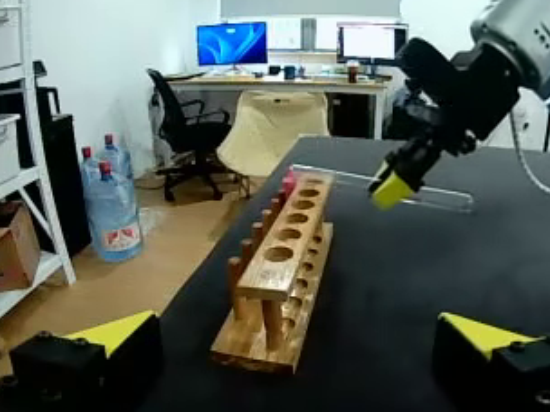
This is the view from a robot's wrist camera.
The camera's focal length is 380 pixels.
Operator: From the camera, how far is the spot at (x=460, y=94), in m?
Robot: 0.304 meters
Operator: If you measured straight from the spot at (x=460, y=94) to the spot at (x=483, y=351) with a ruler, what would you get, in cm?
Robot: 28.9 centimeters
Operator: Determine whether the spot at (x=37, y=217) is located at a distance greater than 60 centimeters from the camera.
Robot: Yes
